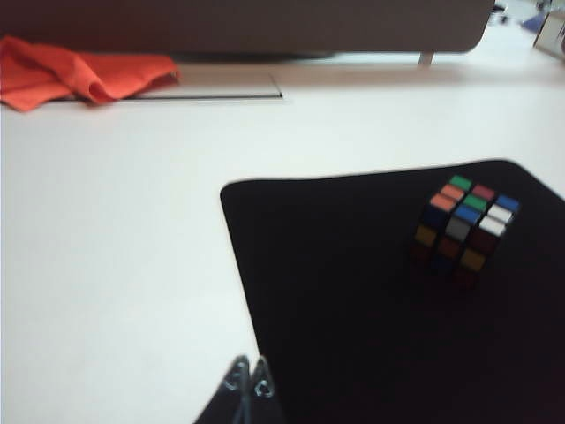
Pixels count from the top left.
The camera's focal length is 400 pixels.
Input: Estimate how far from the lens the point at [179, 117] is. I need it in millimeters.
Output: 508
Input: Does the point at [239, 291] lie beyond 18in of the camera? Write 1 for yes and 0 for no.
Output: 0
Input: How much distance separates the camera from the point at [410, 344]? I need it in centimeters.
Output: 27.5
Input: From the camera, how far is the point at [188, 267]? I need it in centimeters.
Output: 31.5
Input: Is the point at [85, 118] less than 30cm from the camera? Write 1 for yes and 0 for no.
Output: 0
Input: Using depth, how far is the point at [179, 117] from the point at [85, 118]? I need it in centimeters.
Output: 10.9
